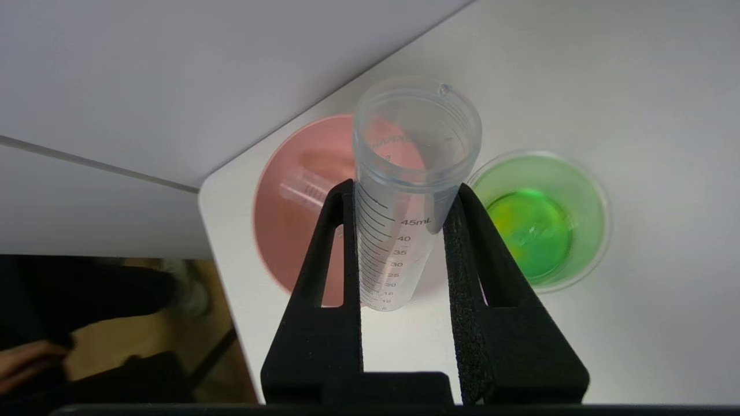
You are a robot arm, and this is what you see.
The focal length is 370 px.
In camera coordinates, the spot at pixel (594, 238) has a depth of 21 cm.
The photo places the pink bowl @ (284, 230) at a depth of 32 cm.
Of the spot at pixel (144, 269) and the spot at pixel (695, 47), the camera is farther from the spot at pixel (144, 269).
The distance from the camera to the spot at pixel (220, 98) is 32 cm.
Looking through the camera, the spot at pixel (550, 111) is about 31 cm away.
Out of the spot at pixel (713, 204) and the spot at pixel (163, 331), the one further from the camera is the spot at pixel (163, 331).
